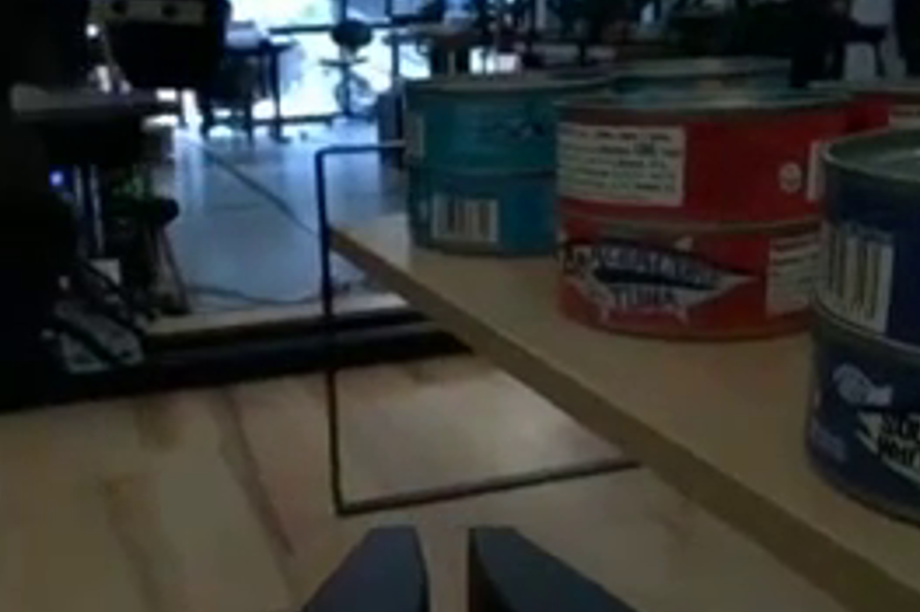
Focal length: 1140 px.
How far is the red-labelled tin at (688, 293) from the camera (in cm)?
32.7
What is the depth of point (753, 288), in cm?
32.2
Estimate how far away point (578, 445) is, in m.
0.636
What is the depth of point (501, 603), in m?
0.091
